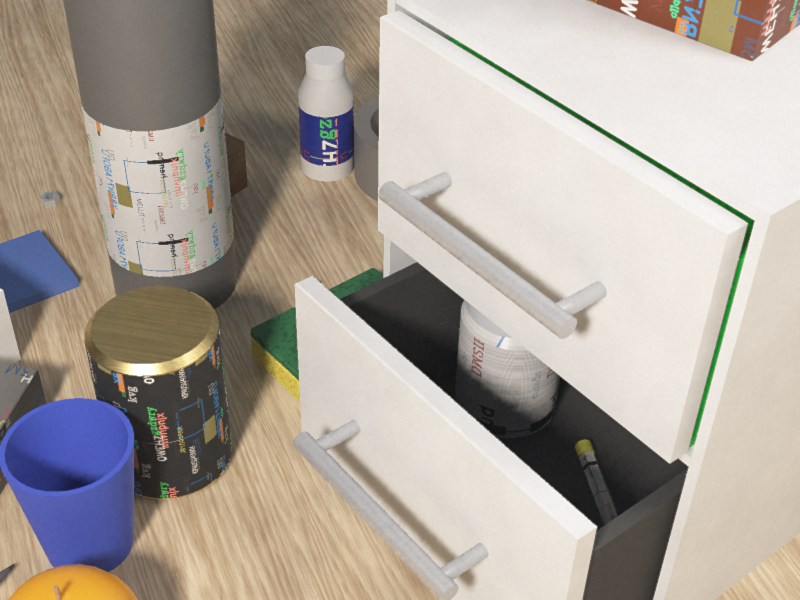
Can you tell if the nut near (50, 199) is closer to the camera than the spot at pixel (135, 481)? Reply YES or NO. NO
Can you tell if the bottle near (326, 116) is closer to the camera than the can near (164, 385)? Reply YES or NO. NO
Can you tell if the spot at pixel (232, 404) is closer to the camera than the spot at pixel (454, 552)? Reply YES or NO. NO
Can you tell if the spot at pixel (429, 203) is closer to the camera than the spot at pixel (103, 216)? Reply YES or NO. YES
